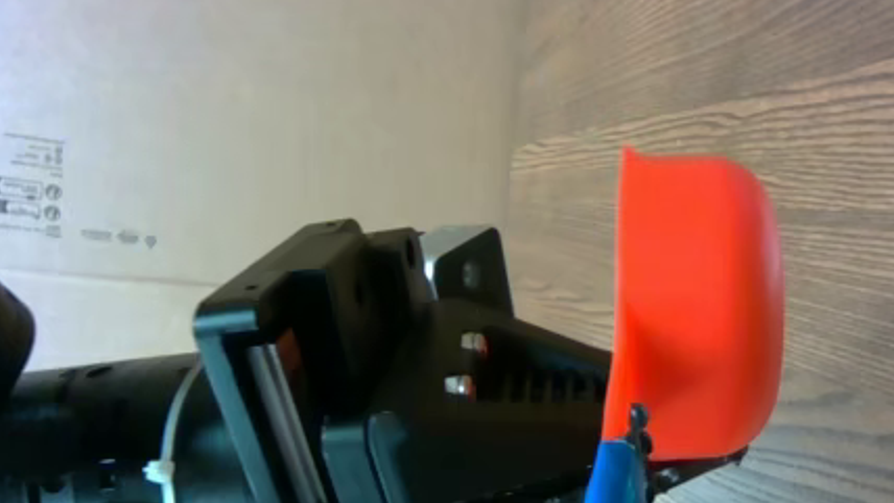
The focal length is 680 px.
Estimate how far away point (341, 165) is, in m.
0.84
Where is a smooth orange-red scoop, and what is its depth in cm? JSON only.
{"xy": [700, 303], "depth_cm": 11.7}
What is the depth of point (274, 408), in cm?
13.1
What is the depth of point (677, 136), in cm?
51.6
